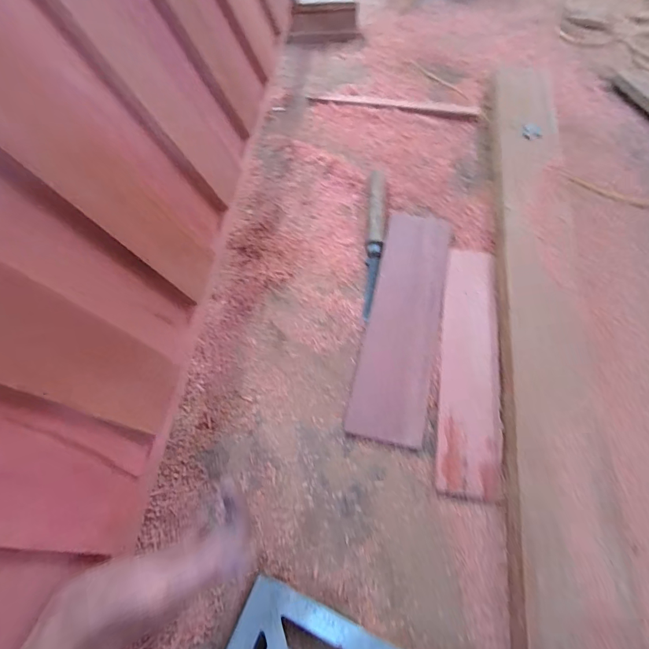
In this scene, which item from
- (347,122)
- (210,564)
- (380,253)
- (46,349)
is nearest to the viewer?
(210,564)

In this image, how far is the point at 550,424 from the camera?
440mm

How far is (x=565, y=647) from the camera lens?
344mm

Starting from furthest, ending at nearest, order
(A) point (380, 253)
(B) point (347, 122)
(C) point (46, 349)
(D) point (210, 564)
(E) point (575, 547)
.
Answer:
1. (B) point (347, 122)
2. (A) point (380, 253)
3. (E) point (575, 547)
4. (C) point (46, 349)
5. (D) point (210, 564)

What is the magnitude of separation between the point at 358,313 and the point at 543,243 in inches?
11.27

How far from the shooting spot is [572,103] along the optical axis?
76.5cm

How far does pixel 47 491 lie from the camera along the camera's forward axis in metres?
0.273

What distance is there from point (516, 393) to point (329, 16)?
92.7cm

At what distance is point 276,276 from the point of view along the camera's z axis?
1.924 ft

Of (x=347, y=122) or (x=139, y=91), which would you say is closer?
(x=139, y=91)

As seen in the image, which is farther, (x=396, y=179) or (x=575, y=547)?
(x=396, y=179)

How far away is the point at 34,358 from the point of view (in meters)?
0.267

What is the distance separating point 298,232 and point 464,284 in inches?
10.83

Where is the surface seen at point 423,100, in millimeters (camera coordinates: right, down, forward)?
(201, -454, 771)

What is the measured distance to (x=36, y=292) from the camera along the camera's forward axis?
270mm

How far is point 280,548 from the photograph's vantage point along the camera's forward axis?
0.420 m

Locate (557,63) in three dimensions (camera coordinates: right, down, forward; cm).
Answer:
(51.1, -57.2, 83.4)

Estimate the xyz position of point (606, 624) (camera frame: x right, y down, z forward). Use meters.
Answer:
(0.259, 0.276, 0.350)

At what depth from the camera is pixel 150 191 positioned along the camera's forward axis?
1.233ft

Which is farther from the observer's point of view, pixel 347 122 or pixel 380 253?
pixel 347 122

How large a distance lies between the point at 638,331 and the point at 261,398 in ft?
1.756

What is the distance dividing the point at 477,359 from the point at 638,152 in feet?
1.789

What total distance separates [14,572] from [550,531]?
1.503 ft
